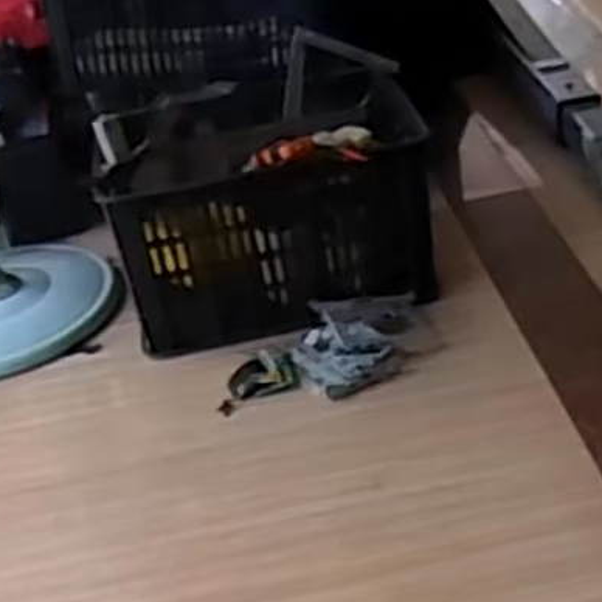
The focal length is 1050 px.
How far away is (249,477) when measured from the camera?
1405 millimetres

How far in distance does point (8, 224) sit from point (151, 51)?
44.7cm

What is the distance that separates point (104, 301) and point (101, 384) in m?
0.27

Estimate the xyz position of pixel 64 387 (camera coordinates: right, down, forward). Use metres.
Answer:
(-0.364, 0.134, 1.645)

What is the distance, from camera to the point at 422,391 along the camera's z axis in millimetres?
1500

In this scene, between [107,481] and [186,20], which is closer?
[107,481]

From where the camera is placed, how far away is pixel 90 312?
6.078ft

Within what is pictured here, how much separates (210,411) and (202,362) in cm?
14.5

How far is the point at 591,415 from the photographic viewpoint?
1.41 metres

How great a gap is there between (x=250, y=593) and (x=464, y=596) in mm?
250

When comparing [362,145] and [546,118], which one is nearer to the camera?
[362,145]

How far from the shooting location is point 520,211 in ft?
6.39

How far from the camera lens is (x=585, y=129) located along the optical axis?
2035 mm

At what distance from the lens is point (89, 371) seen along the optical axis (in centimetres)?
167.2

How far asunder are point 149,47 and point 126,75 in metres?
0.07

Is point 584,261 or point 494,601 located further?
point 584,261

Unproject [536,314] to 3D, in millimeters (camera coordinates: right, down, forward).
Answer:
(374, 21, 1654)

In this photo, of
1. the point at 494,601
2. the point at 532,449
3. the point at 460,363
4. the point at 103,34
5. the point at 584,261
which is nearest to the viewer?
the point at 494,601

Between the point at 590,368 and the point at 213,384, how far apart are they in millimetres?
561

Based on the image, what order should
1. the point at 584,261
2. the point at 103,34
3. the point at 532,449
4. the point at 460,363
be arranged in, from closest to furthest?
the point at 532,449 < the point at 460,363 < the point at 584,261 < the point at 103,34

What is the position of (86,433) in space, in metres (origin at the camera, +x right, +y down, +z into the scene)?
(-0.308, 0.191, 1.527)

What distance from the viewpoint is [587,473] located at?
1.31 metres

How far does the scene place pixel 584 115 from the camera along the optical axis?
2.06m
